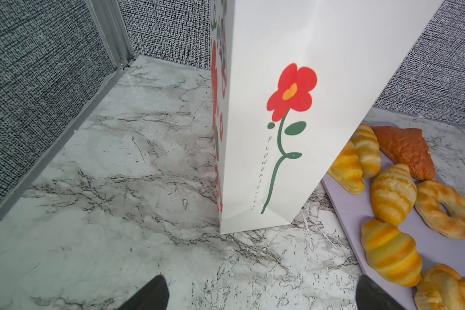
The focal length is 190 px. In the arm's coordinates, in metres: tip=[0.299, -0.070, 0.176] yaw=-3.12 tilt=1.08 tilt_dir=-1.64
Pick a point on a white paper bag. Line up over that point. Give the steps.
White paper bag: pixel (306, 59)
Spot straight below the gripper: (232, 307)
Offset right in the picture ~ 0.017 m
Offset up in the picture ~ 0.100 m
Picture right, in the arm's axes = (cos(yaw), sin(yaw)) = (cos(-3.12), sin(-3.12)) = (-1.000, -0.022)
Picture up, in the arm's axes = (-sin(yaw), cos(yaw)) = (0.022, -1.000)
Move = offset right * picture right + offset up * picture up = 0.017 * (-1.000, -0.022) + 0.100 * (0.022, -1.000) = (-0.015, -0.100) m
Target = tip + move = (0.299, -0.070) + (-0.015, -0.100) = (0.284, -0.170) m
Length of the move = sqrt((-0.015)**2 + (-0.100)**2) = 0.101 m
Lined up before moving (within 0.02 m)? 0.101 >= 0.02, so no
